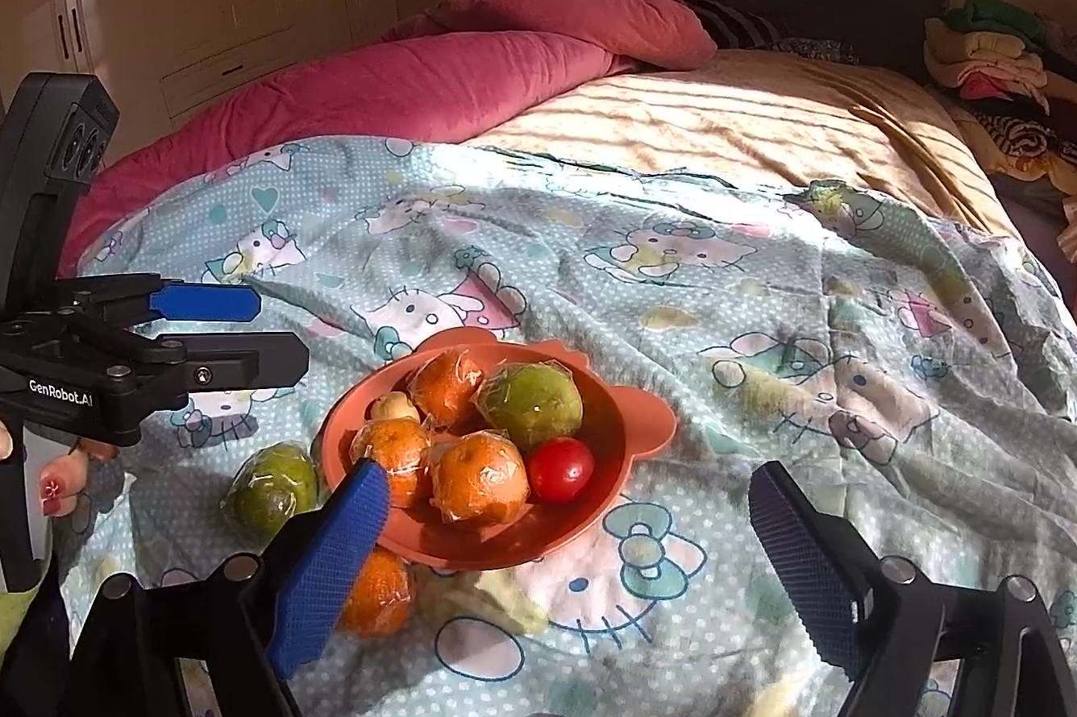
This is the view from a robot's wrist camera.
Question: The orange plate near (629, 423) from the pink quilt near (535, 31), distance, in mm? No need to be exact. Digits only.
Answer: 846

Question: Ignore everything else; how wide is the small glossy red tomato, in mm? No need to be exact. Digits only.
Answer: 28

Question: Distance between the green fruit near (531, 401) and the small glossy red tomato near (563, 463) please
Use mm. No need to be exact. Digits only.
Answer: 32

